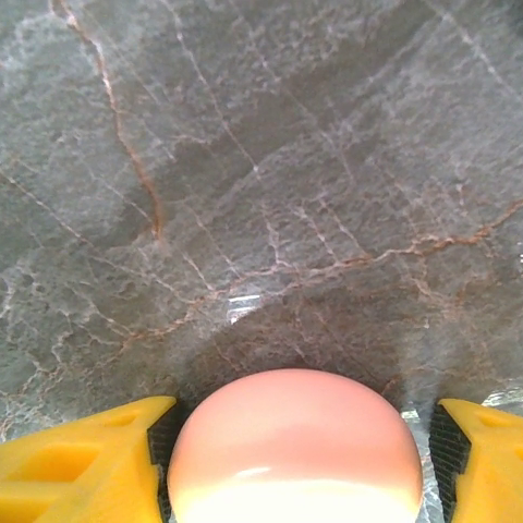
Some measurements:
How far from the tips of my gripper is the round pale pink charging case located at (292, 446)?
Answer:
About 2.4 centimetres.
